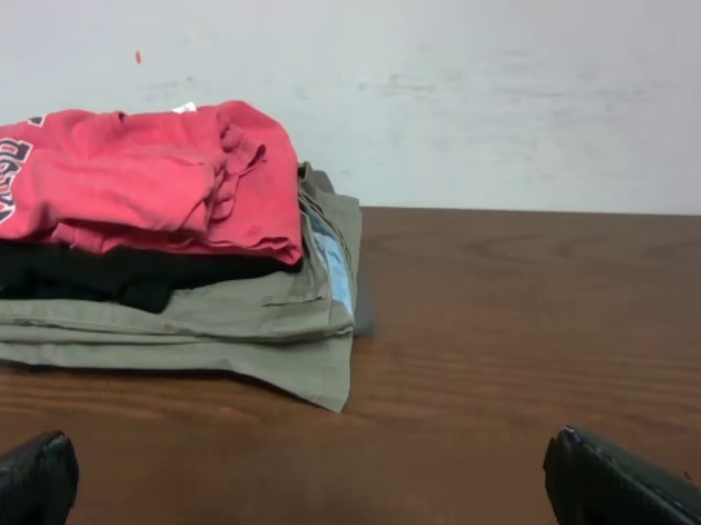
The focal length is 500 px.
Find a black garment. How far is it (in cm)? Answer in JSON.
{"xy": [133, 277], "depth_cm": 33.4}
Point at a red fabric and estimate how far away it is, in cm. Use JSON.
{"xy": [171, 182], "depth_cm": 33.4}
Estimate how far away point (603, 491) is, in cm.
7.8
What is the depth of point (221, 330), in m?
0.326
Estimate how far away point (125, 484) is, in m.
0.277
